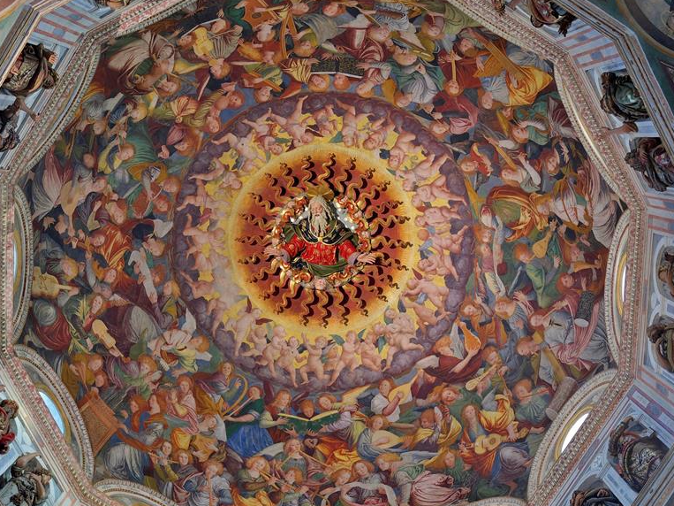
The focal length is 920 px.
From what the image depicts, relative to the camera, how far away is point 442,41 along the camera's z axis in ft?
64.1

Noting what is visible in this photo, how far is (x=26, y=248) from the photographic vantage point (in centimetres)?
1899

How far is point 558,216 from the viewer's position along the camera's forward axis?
798 inches

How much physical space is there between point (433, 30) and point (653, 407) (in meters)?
8.73

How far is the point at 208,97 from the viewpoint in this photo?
826 inches

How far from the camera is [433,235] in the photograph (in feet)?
73.2

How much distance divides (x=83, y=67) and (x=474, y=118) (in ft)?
28.6

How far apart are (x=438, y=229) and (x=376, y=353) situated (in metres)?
3.42

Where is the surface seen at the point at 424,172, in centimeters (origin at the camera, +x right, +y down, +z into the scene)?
(209, -191, 2201)

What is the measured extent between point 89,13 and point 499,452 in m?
12.7

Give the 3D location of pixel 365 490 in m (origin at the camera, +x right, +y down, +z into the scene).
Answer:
(0.65, 5.48, 21.24)

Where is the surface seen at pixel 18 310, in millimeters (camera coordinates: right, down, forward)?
(-6545, 1191, 18817)

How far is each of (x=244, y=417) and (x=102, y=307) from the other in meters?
4.28

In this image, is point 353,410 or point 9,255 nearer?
point 9,255

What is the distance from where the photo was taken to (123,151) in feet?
67.4

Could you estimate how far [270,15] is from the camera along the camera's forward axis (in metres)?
19.3

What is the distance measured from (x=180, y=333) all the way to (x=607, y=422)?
10.1 m

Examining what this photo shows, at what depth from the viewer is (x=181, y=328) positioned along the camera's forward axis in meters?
22.2

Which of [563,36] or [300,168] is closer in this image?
[563,36]

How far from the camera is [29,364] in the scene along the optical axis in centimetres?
1893

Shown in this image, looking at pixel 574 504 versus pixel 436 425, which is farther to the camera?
pixel 436 425
